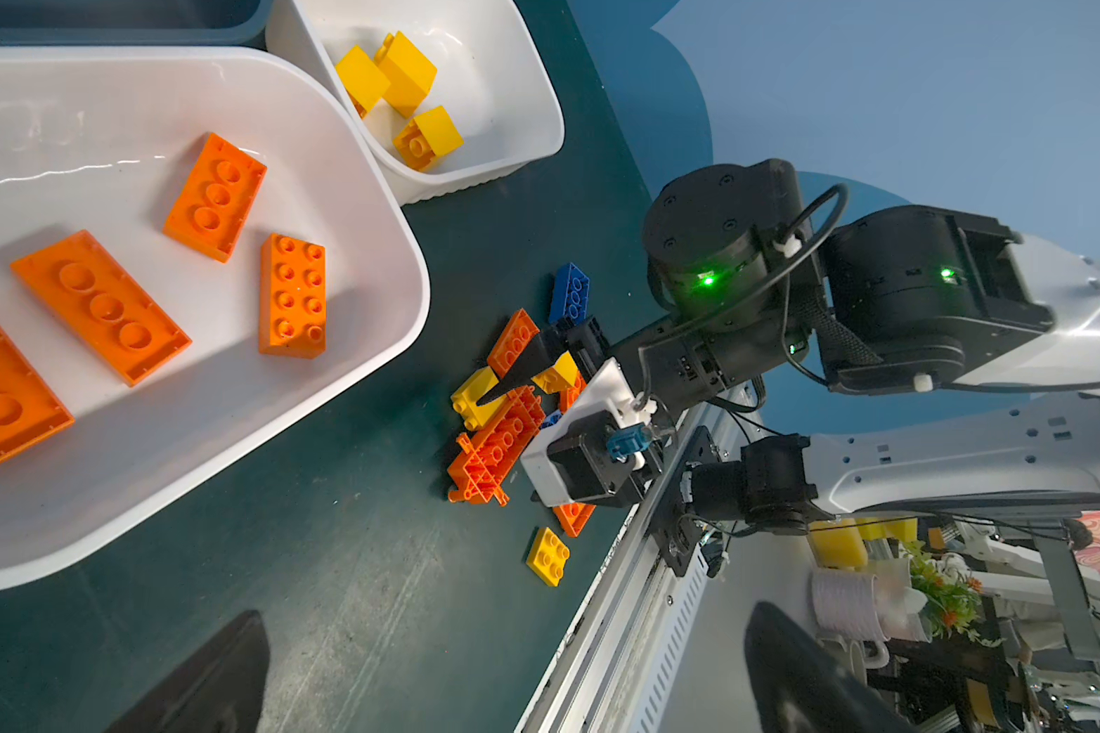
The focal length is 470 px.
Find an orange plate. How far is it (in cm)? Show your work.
Location: (209, 216)
Edge pixels: (193, 248), (242, 152)
Size in the image = √((242 − 193)² + (248 − 152)²) = 108 px
True size ≈ 6.3 cm
Distance from the camera = focal length × true size / size in the image = 470 × 6.3 / 108 = 27.4 cm
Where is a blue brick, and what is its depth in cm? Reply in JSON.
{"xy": [569, 301], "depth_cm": 46.8}
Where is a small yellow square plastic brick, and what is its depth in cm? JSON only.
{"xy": [410, 72], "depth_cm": 35.9}
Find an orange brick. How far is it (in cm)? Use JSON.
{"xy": [7, 418], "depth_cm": 18.8}
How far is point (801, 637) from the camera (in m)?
0.077
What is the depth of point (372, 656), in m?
0.278
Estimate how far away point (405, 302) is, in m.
0.288
